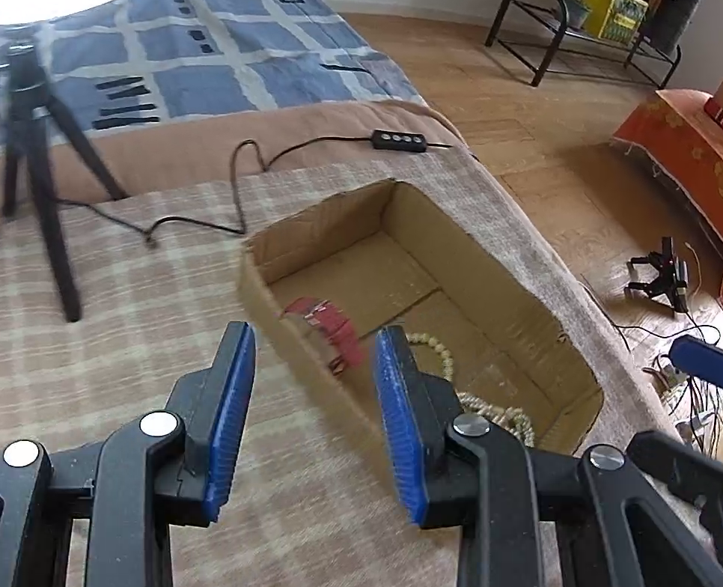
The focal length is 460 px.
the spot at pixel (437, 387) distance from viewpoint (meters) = 0.098
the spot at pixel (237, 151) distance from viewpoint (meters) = 0.445
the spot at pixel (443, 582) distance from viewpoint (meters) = 0.271
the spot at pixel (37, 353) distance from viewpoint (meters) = 0.272
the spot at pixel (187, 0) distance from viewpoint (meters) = 0.675
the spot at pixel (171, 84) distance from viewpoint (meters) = 0.513
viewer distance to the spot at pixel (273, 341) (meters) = 0.330
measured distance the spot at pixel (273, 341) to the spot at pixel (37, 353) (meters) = 0.178
